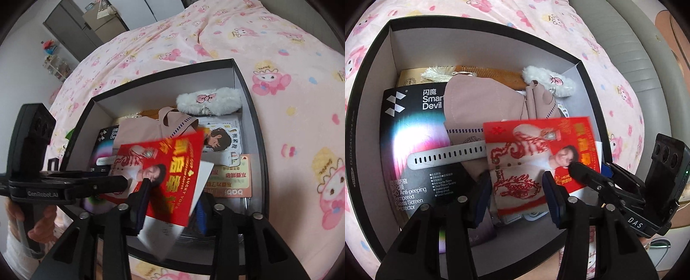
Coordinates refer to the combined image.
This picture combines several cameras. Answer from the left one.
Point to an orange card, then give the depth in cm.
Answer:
(231, 179), 13.6 cm

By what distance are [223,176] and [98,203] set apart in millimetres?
205

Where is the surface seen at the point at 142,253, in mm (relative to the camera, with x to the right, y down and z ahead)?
(-25, 95, 89)

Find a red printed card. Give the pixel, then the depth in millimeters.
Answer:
[168, 172], 120 millimeters

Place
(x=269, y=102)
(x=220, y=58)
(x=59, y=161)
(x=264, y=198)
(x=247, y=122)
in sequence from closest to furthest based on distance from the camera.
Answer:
(x=264, y=198) < (x=247, y=122) < (x=269, y=102) < (x=220, y=58) < (x=59, y=161)

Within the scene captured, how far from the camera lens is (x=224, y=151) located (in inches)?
6.28

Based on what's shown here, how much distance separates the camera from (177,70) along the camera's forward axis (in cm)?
17.9

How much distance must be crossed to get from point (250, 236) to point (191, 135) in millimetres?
100

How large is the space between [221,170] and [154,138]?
10.4 cm

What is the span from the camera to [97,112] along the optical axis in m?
0.270

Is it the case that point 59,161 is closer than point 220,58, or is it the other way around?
point 220,58

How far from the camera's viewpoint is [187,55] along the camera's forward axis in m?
0.322

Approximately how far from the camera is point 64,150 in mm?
400

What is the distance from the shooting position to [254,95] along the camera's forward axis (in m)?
0.185

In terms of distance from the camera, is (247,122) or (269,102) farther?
(269,102)

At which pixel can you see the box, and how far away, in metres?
[164,73], 0.188 metres

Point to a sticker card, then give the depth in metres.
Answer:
[222,138], 0.170 metres

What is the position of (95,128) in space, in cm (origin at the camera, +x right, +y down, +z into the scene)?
(-17.3, -4.2, 27.1)

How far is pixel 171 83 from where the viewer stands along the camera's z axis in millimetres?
200

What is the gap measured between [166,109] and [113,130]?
138 mm

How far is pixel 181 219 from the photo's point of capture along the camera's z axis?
0.092 m

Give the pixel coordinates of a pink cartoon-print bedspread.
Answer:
(280, 65)
